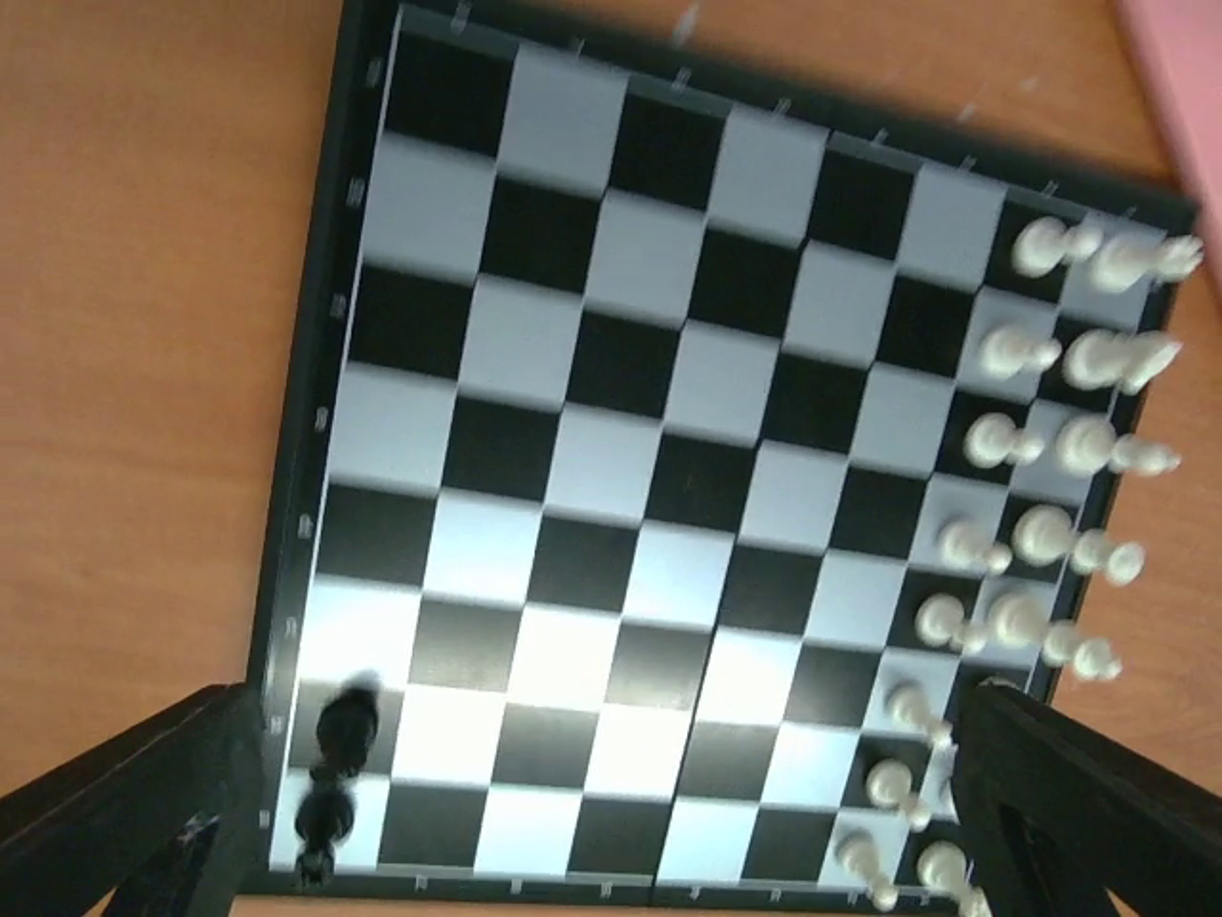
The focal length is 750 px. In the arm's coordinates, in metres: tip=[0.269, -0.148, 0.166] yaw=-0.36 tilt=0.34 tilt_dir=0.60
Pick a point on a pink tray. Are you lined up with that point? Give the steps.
Pink tray: at (1173, 33)
Spot straight below the gripper: (521, 506)
Error right in the image ~ 0.226 m
Error up in the image ~ 0.154 m
Image right, in the arm's axes = (cos(yaw), sin(yaw)) = (cos(-0.36), sin(-0.36)) = (0.936, -0.352)
Image up, in the arm's axes = (-sin(yaw), cos(yaw)) = (0.352, 0.936)
Move = error right * image right + error up * image up = 0.226 * (0.936, -0.352) + 0.154 * (0.352, 0.936) = (0.266, 0.065) m
New position = tip + move = (0.269, -0.148) + (0.266, 0.065) = (0.535, -0.083) m
Distance to move = sqrt(0.266**2 + 0.065**2) = 0.274 m
Lined up (within 0.02 m)? 0.274 >= 0.02, so no
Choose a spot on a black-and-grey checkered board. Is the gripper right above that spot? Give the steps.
Black-and-grey checkered board: at (663, 390)
Spot straight below the gripper: (521, 506)
Error right in the image ~ 0.044 m
Error up in the image ~ 0.035 m
Image right, in the arm's axes = (cos(yaw), sin(yaw)) = (cos(-0.36), sin(-0.36)) = (0.936, -0.352)
Image up, in the arm's axes = (-sin(yaw), cos(yaw)) = (0.352, 0.936)
Move = error right * image right + error up * image up = 0.044 * (0.936, -0.352) + 0.035 * (0.352, 0.936) = (0.054, 0.017) m
New position = tip + move = (0.269, -0.148) + (0.054, 0.017) = (0.323, -0.131) m
Distance to move = sqrt(0.054**2 + 0.017**2) = 0.057 m
Lined up (within 0.02 m)? 0.057 >= 0.02, so no
